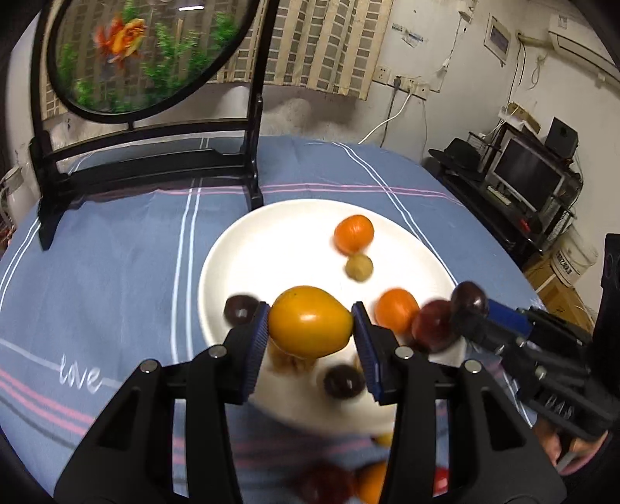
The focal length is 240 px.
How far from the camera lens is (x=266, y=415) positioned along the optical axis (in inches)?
5.42

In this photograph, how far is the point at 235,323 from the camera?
0.165 m

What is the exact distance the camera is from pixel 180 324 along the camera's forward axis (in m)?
0.171

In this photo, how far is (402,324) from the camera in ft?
0.592

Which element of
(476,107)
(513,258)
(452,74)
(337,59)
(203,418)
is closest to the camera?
(203,418)

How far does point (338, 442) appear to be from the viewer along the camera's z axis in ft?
0.429

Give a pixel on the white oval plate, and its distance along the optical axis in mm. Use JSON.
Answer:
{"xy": [279, 240], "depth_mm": 256}

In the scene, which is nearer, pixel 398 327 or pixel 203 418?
pixel 203 418

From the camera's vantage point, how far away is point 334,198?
0.344 metres

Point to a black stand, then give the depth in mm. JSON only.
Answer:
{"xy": [147, 162], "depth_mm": 257}

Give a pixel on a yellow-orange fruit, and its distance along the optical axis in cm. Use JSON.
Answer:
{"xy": [310, 321], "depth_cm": 10.1}

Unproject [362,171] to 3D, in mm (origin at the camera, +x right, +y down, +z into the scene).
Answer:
(98, -140, 424)

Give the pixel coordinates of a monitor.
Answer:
(527, 178)

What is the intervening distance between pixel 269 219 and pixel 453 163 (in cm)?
108.4

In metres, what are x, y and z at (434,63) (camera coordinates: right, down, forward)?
(0.614, -0.899, 0.788)

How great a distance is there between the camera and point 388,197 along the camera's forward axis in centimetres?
37.2

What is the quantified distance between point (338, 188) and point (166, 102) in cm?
28.3

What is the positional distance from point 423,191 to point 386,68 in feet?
2.574

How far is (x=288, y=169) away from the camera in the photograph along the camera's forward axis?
1.268 feet

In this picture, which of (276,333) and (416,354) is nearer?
(416,354)

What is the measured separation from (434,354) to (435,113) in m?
1.267
